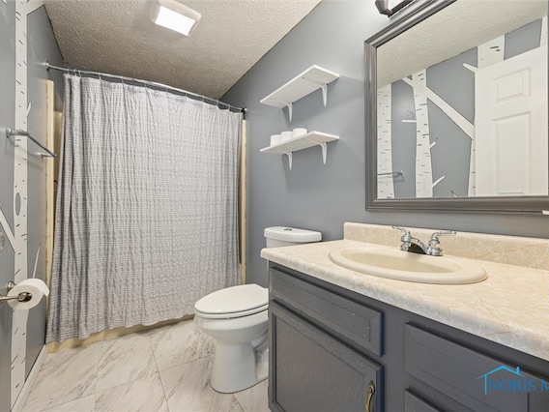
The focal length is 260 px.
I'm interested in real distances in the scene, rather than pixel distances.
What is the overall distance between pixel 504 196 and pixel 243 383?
4.96 ft

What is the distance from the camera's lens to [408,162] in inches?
45.7

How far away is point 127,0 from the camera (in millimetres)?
1619

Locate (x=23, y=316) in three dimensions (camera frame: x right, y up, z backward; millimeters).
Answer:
(-1247, -550, -1303)

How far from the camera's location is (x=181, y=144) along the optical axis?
2154mm

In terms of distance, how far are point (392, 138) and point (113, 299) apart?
6.99 feet

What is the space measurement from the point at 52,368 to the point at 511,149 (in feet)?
8.48

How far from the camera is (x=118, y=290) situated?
1929 millimetres

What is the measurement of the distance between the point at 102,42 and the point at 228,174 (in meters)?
1.40

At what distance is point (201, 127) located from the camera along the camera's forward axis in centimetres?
226

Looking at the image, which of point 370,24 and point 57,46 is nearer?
point 370,24

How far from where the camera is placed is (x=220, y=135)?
235cm

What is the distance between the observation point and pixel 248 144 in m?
2.46

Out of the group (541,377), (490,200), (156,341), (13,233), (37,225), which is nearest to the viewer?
(541,377)

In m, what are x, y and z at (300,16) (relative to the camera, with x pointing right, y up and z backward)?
(0.17, 1.27, -1.74)

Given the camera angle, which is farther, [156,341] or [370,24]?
[156,341]

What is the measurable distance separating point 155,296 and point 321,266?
1.71 meters

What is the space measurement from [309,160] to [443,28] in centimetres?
91

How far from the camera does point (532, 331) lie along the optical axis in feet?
1.40

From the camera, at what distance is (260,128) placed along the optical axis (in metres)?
2.27

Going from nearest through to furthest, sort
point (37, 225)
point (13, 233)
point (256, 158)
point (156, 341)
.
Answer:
point (13, 233), point (37, 225), point (156, 341), point (256, 158)

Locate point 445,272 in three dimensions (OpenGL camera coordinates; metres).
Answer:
(0.59, -0.23, -0.88)
